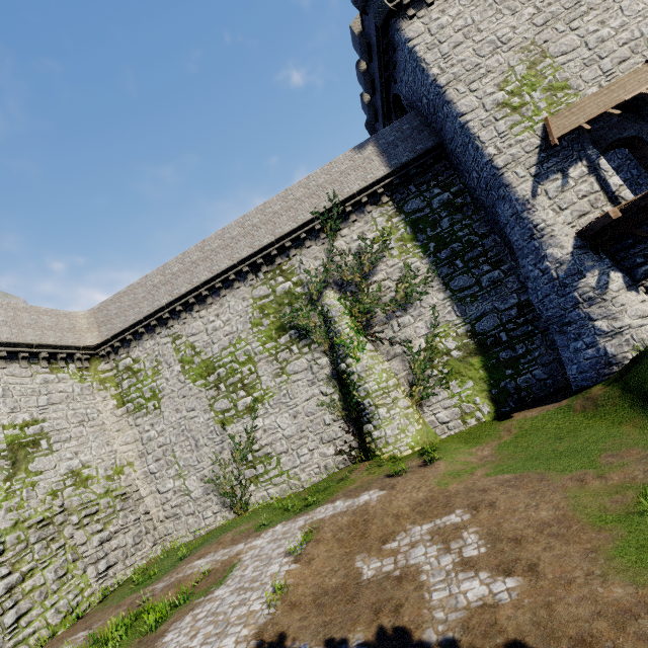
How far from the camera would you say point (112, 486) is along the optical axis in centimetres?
1816

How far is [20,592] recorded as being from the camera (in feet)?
40.8

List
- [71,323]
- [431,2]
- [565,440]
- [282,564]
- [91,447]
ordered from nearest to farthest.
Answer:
[282,564], [565,440], [431,2], [91,447], [71,323]

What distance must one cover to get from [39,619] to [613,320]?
80.1 ft

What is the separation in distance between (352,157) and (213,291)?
37.7 feet

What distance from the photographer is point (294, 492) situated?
1753cm

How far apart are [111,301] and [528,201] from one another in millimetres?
24096

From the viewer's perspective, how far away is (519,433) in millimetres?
13320

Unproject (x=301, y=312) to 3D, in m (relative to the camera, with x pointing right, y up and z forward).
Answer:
(-1.28, 0.66, 18.25)

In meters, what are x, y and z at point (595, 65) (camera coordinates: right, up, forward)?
(11.57, 11.01, 13.79)

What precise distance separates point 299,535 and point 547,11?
24.4m

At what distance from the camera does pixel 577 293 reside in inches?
497

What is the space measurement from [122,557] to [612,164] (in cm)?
3329

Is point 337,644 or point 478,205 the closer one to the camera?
point 337,644

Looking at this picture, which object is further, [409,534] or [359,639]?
[409,534]

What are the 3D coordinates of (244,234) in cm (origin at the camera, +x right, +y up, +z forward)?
(-481, 542, 1959)

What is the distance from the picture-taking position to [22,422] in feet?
52.2

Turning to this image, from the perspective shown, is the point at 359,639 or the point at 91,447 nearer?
the point at 359,639

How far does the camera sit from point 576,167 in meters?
13.5

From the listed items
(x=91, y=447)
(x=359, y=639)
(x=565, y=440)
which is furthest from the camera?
(x=91, y=447)

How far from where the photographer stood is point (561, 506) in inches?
305

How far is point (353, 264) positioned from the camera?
18.3 m

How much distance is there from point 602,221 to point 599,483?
890cm
